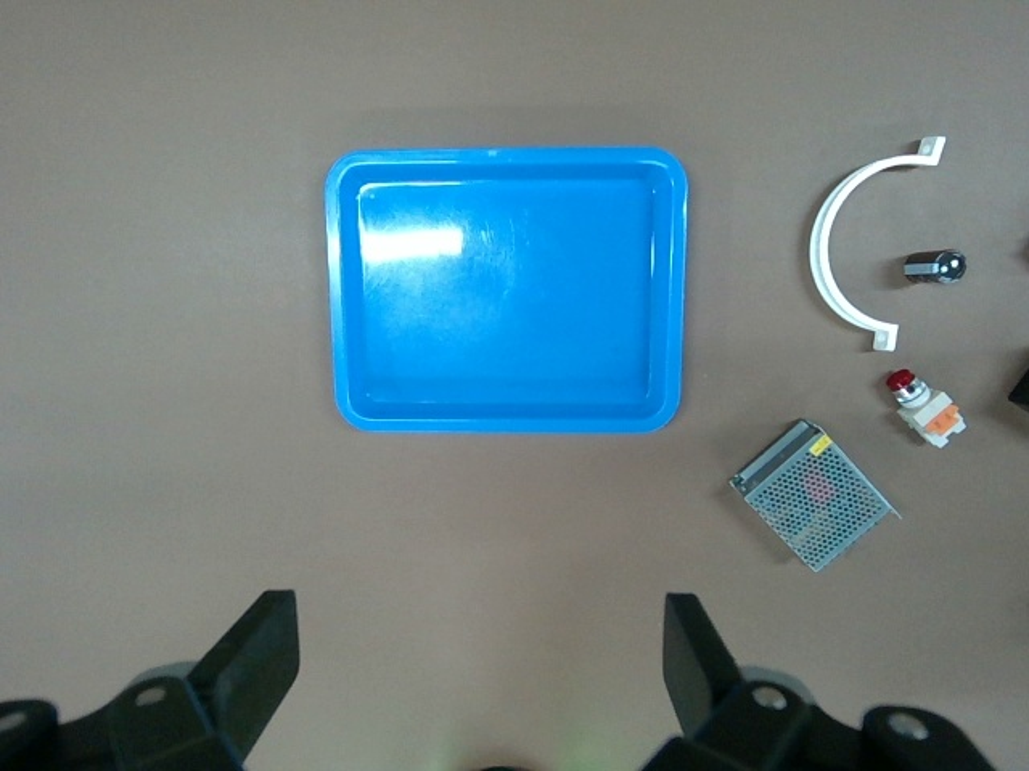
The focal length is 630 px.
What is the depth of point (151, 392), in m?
0.638
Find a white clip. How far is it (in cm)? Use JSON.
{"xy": [930, 148], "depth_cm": 56.3}
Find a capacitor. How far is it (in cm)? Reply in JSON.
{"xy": [944, 265], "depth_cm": 55.5}
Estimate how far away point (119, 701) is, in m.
0.105
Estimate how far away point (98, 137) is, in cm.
59.4
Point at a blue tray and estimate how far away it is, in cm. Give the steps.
Position in the image: (508, 281)
Edge pixels: (330, 289), (684, 289)
Apparent span = 684 - 330 = 354 px
True span ≈ 33.3 cm
Depth = focal length × true span / apparent span = 630 × 33.3 / 354 = 59.3 cm
